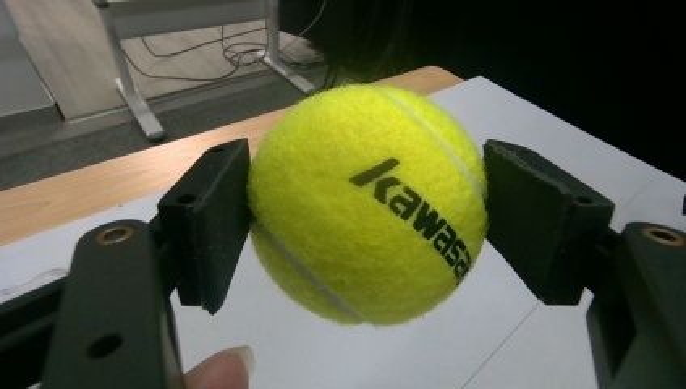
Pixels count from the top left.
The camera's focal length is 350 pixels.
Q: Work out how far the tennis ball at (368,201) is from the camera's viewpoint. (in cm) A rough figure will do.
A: The tennis ball at (368,201) lies at roughly 7 cm from the camera.
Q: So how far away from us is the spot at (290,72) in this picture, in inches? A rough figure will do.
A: The camera is separated from the spot at (290,72) by 78 in.
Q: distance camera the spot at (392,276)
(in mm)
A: Relative to the camera, the spot at (392,276) sits at a depth of 70 mm.
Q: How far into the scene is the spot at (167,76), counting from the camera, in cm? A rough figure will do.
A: The depth of the spot at (167,76) is 185 cm.
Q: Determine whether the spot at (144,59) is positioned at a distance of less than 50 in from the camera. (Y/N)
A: N.
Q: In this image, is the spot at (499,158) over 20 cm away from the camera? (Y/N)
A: N.
